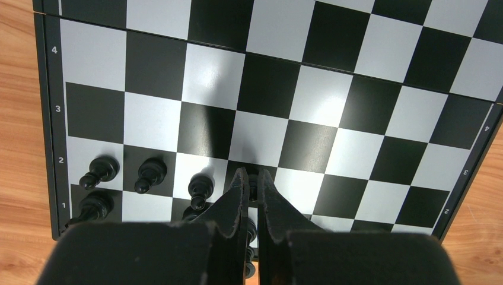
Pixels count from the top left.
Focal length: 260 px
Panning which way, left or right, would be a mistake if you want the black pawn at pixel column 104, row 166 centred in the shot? Right
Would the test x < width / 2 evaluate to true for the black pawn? Yes
